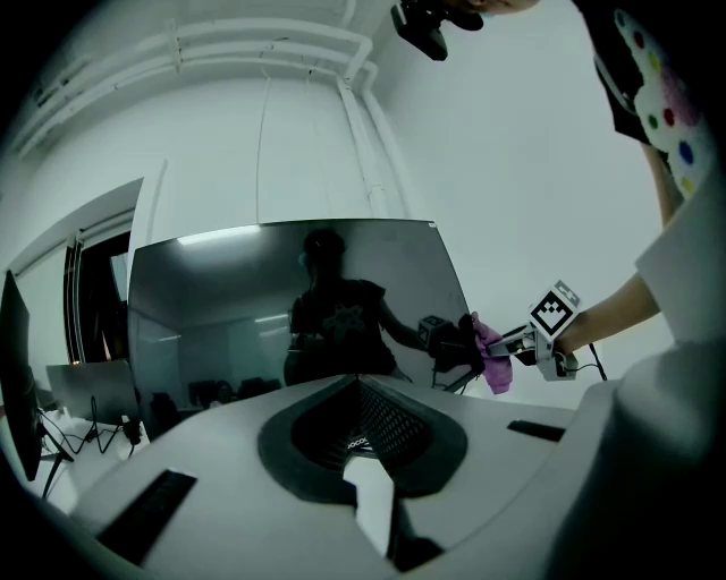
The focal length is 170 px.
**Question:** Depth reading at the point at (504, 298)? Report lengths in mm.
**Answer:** 666 mm.

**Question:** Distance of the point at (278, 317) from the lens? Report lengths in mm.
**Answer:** 223 mm.

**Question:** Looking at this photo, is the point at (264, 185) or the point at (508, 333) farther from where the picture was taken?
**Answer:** The point at (264, 185).

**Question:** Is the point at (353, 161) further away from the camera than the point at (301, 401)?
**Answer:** Yes.

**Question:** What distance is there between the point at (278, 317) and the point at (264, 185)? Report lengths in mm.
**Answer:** 699 mm.

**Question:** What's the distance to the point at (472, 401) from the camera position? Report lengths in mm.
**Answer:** 63 mm.

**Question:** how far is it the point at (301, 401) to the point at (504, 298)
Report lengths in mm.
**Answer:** 916 mm.

